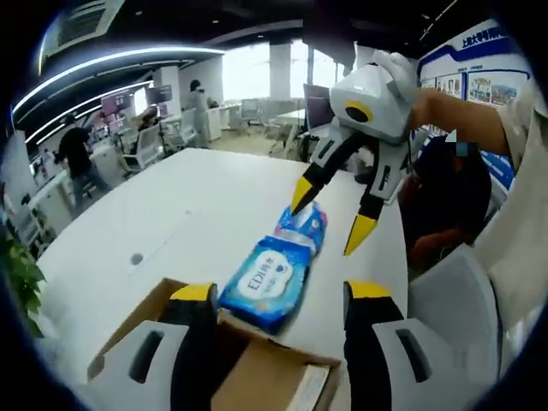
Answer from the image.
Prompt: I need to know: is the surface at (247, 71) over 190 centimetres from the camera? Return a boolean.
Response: true

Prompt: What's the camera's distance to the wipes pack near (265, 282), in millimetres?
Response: It's about 281 millimetres away.

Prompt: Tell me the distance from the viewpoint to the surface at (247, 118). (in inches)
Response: The camera is 168.4 inches from the surface at (247, 118).

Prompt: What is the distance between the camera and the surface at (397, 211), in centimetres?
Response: It's 50.2 centimetres away.

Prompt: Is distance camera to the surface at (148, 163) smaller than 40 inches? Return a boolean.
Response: false

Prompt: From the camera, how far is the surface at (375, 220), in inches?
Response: I'd say 6.5 inches.

